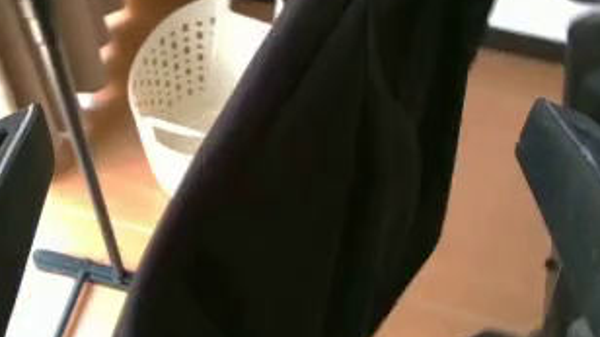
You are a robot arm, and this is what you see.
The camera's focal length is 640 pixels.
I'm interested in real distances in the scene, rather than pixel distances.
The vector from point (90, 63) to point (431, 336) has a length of 3 ft.
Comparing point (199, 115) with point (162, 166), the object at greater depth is point (199, 115).
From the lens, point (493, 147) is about 5 ft away.
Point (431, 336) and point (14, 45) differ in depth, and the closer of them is point (14, 45).
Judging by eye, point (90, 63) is 5 ft from the camera.
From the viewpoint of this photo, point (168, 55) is 5 ft away.
